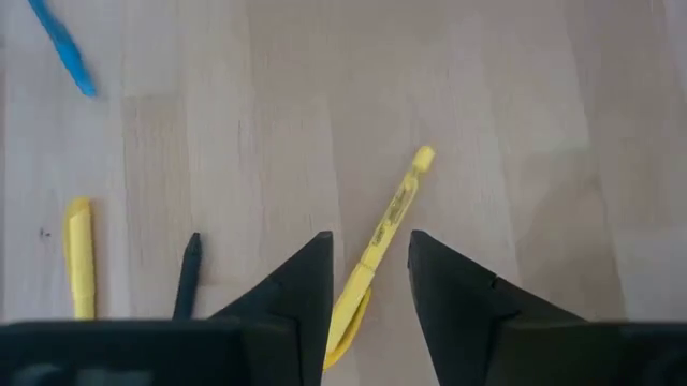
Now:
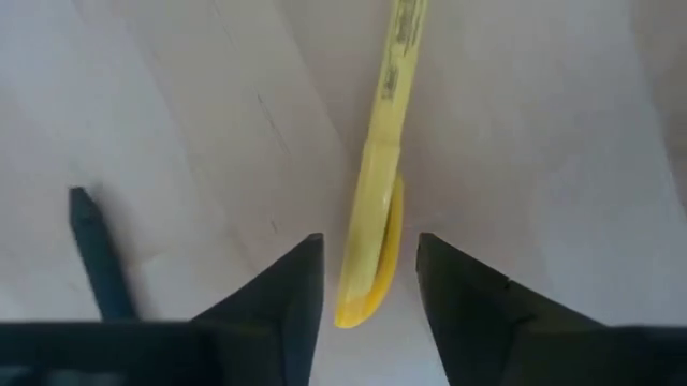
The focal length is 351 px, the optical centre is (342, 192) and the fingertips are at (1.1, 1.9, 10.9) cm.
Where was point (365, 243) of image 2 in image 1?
[338, 321]
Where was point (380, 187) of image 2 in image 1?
[356, 292]
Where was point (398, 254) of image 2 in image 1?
[355, 334]
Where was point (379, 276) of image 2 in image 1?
[340, 344]
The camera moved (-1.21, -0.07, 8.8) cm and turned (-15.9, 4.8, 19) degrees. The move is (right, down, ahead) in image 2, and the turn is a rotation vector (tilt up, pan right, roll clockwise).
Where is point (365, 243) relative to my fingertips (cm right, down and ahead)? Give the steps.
In image 1: (338, 321)
Lens distortion: small
Corrected for the turn = (338, 321) rotated by (15.9, -4.8, -19) degrees = (334, 219)
Shift in x = 334 - 365 = -31 px
Pixels from centre = 334 - 342 = -8 px
Depth = (focal length * move right - pixels from centre * move ahead) / shift = (351 * (-1.21) - (-8) * 8.8) / (-31) = (-424.71 - (-70.4)) / (-31) = -354.31 / (-31) = 11.4 cm
Right of the camera = (x - centre x) * depth / focal length = (365 - 342) * 11.4 / 351 = 0.7 cm
Down from the camera = (y - centre y) * depth / focal length = (243 - 192) * 11.4 / 351 = 1.7 cm
From the fingertips = (right, down, depth) - fingertips = (0.7, 1.7, 11.4) - (1.1, 1.9, 10.9) = (-0.4, -0.2, 0.5) cm
Would the fingertips close on that exact spot? maybe
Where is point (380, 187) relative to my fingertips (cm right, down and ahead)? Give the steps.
In image 1: (356, 292)
Lens distortion: small
Corrected for the turn = (356, 292) rotated by (15.9, -4.8, -19) degrees = (342, 189)
Shift in x = 342 - 380 = -38 px
Pixels from centre = 342 - 342 = 0 px
Depth = (focal length * move right - pixels from centre * move ahead) / shift = (351 * (-1.21) - 0 * 8.8) / (-38) = (-424.71 - 0) / (-38) = -424.71 / (-38) = 11.2 cm
Right of the camera = (x - centre x) * depth / focal length = (380 - 342) * 11.2 / 351 = 1.2 cm
Down from the camera = (y - centre y) * depth / focal length = (187 - 192) * 11.2 / 351 = -0.2 cm
From the fingertips = (right, down, depth) - fingertips = (1.2, -0.2, 11.2) - (1.1, 1.9, 10.9) = (0.1, -2.1, 0.3) cm
Would the fingertips close on that exact spot? no
